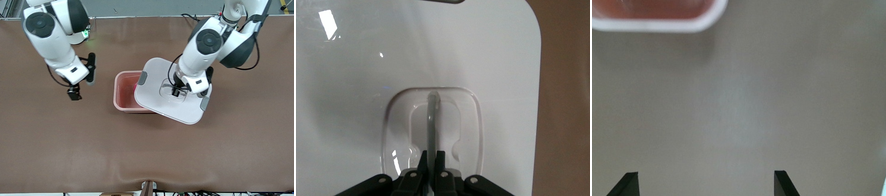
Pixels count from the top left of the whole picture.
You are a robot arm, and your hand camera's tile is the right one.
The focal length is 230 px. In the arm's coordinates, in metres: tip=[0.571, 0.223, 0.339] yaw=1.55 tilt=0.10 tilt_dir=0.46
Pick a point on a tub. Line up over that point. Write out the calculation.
Tub: pixel (679, 22)
Going straight down, the gripper lands at: (707, 88)
Offset right in the picture ≈ -0.037 m
Offset up in the picture ≈ 0.123 m
Picture right, in the arm's axes = (cos(yaw), sin(yaw)) = (cos(1.55), sin(1.55)) = (0.021, 1.000)
Picture up, in the arm's axes = (-sin(yaw), cos(yaw)) = (-1.000, 0.021)
Move = offset right · picture right + offset up · picture up = -0.037 · (0.021, 1.000) + 0.123 · (-1.000, 0.021) = (-0.124, -0.034) m
New position = tip + move = (0.571, 0.223) + (-0.124, -0.034) = (0.447, 0.189) m
Distance to move = √((-0.124)² + (-0.034)²) = 0.129 m
Lined up before moving (within 0.02 m)? 0.129 ≥ 0.02, so no
